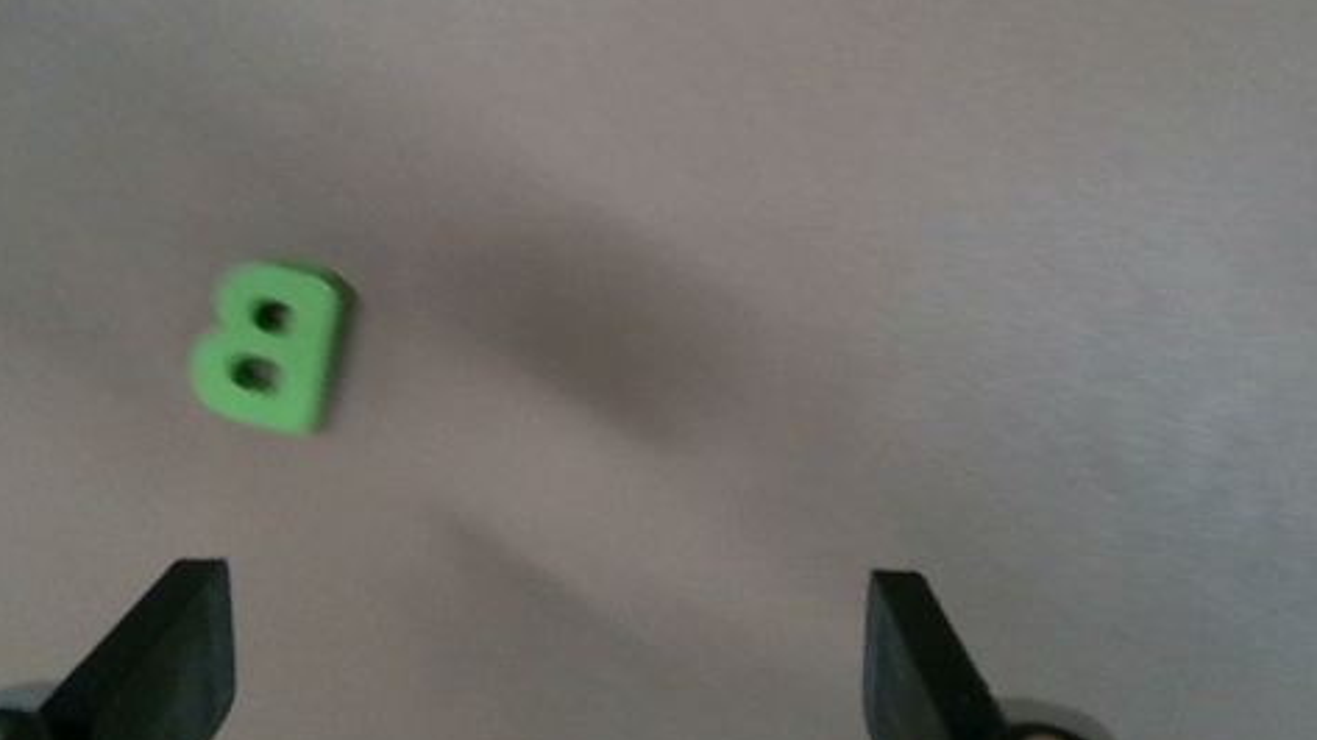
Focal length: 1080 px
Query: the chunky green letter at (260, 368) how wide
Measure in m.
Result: 0.024 m
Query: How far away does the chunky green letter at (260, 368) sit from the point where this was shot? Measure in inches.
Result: 8.4 in
